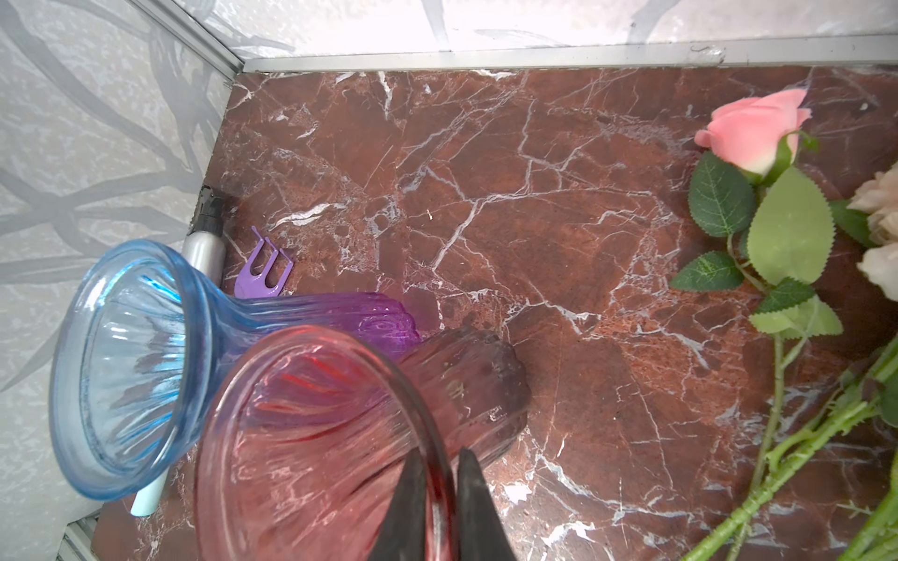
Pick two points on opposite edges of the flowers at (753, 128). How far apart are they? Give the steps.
Real size ≈ 5.3 cm
Edges: (747, 98), (764, 176)
Size in the image = √((764 − 747)² + (176 − 98)²) = 80 px
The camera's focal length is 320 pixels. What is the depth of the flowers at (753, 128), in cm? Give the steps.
Depth = focal length × real size ÷ size in the image = 320 × 5.3 ÷ 80 = 21.2 cm
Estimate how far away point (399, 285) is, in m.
0.340
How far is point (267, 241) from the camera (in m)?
0.417
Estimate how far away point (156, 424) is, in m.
0.151
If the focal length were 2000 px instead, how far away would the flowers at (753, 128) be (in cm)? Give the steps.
Depth = focal length × real size ÷ size in the image = 2000 × 5.3 ÷ 80 = 132.5 cm
